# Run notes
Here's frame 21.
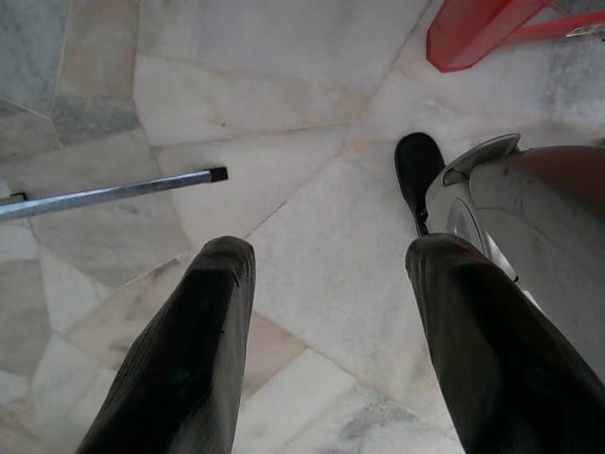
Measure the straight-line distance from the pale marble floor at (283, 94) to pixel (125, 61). About 27.0 cm
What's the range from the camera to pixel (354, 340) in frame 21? About 68.7 cm
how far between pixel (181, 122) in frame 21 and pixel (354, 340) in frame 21 About 48.0 cm
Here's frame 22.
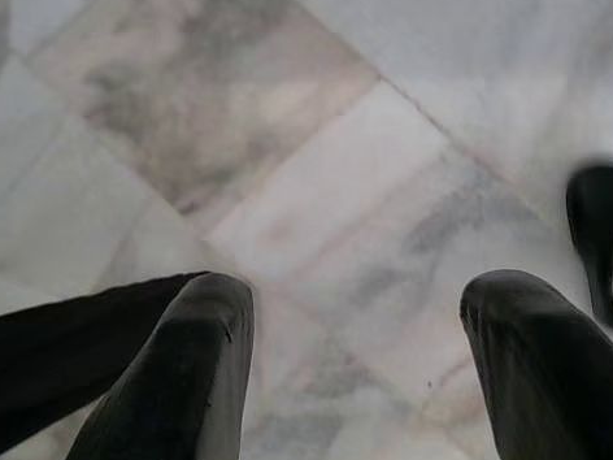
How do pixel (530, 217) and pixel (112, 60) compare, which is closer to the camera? Pixel (530, 217)
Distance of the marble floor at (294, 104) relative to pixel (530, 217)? About 30.8 cm
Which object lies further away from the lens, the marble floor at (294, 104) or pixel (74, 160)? Pixel (74, 160)
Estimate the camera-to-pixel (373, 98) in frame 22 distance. About 62.9 cm
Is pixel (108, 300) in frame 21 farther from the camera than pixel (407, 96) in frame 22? Yes
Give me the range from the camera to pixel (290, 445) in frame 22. About 70.2 cm
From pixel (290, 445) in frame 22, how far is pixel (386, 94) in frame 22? About 47.0 cm
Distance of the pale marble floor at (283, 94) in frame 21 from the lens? About 61.3 cm
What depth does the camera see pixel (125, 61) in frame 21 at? About 63.0 cm
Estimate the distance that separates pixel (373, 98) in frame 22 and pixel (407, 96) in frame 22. About 3.9 cm
